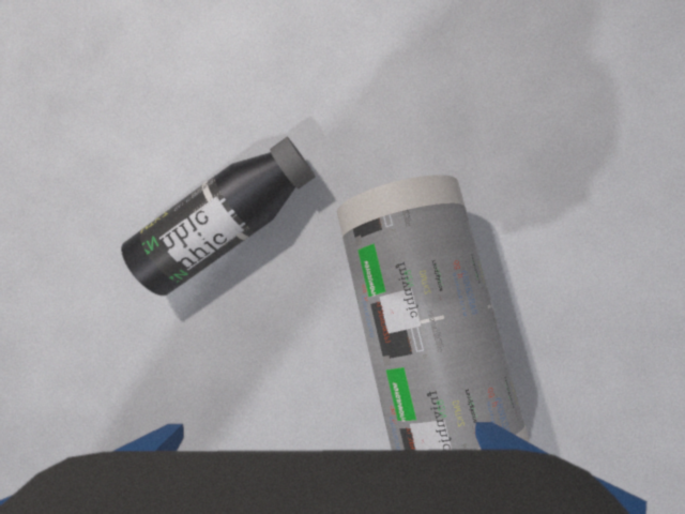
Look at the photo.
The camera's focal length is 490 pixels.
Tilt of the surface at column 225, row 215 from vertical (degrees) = 61 deg
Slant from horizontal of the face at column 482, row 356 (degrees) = 39 deg
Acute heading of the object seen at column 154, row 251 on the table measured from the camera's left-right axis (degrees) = 33 deg
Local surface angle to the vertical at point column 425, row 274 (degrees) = 81 deg
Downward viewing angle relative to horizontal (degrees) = 76 deg
